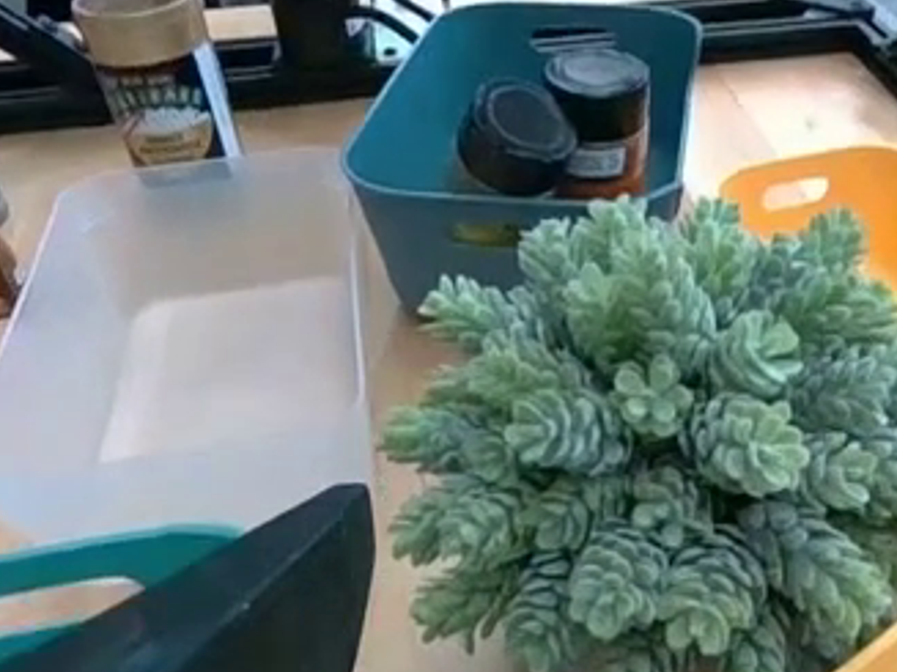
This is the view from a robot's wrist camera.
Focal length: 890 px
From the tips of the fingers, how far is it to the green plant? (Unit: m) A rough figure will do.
0.09m.

